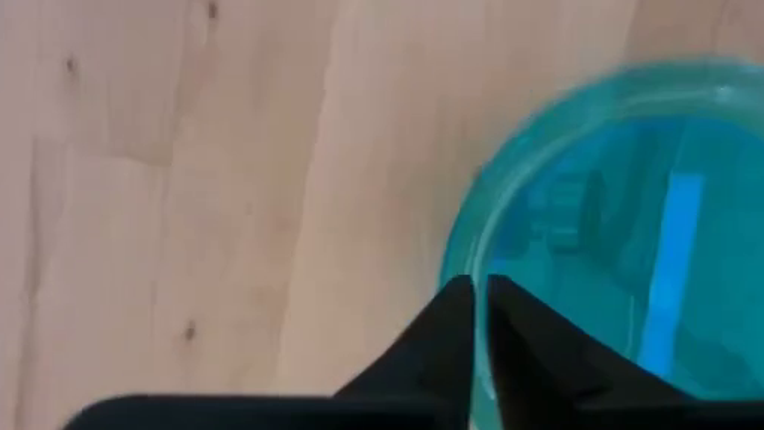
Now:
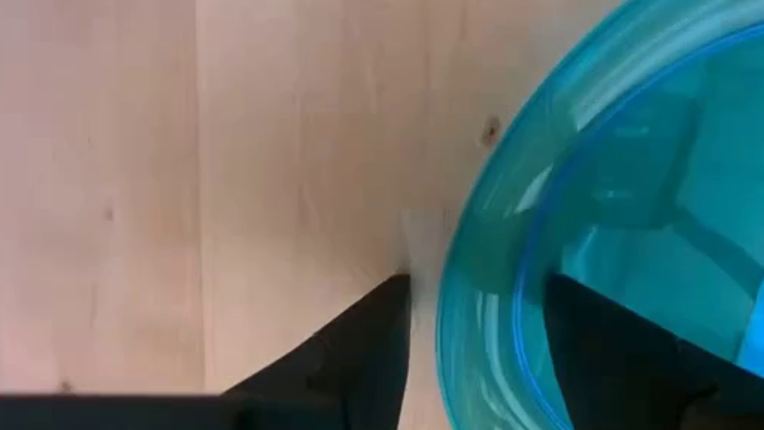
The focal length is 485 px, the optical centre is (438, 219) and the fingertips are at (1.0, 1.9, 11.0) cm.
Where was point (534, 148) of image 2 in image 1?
[490, 193]
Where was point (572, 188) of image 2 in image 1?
[517, 220]
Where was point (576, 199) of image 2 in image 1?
[519, 228]
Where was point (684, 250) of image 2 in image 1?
[593, 270]
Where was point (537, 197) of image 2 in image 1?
[495, 226]
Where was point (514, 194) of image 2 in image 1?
[480, 223]
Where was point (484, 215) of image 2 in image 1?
[462, 235]
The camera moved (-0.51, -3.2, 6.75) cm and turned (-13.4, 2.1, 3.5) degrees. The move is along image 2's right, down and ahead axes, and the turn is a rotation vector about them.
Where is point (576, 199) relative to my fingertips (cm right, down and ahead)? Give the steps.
Match in image 1: (519, 228)
Lens distortion: small
Corrected for the turn = (519, 228) rotated by (13.4, -2.1, -3.5) degrees = (499, 109)
Shift in y = 109 − 199 = -90 px
Pixels from centre = 109 − 219 = -110 px
Depth = (focal length × move down − pixels from centre × move ahead) / shift = (485 × (-3.2) − (-110) × 6.75) / (-90) = (-1552 − (-742.5)) / (-90) = -809.5 / (-90) = 9.0 cm
Right of the camera = (x − centre x) × depth / focal length = (576 − 438) × 9.0 / 485 = 2.6 cm
Down from the camera = (y − centre y) × depth / focal length = (199 − 219) × 9.0 / 485 = -0.4 cm
Offset = (right, down, depth) − fingertips = (2.6, -0.4, 9.0) − (1.0, 1.9, 11.0) = (1.6, -2.3, -2.0) cm
Between the fingers? no
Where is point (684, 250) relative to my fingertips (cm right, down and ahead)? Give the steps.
Match in image 1: (593, 270)
Lens distortion: small
Corrected for the turn = (593, 270) rotated by (13.4, -2.1, -3.5) degrees = (574, 147)
Shift in x = 574 − 684 = -110 px
Pixels from centre = 574 − 438 = 136 px
Depth = (focal length × move right − pixels from centre × move ahead) / shift = (485 × (-0.51) − 136 × 6.75) / (-110) = (-247.35 − 918) / (-110) = -1165.35 / (-110) = 10.6 cm
Right of the camera = (x − centre x) × depth / focal length = (684 − 438) × 10.6 / 485 = 5.4 cm
Down from the camera = (y − centre y) × depth / focal length = (250 − 219) × 10.6 / 485 = 0.7 cm
Offset = (right, down, depth) − fingertips = (5.4, 0.7, 10.6) − (1.0, 1.9, 11.0) = (4.4, -1.2, -0.4) cm
Between the fingers? maybe
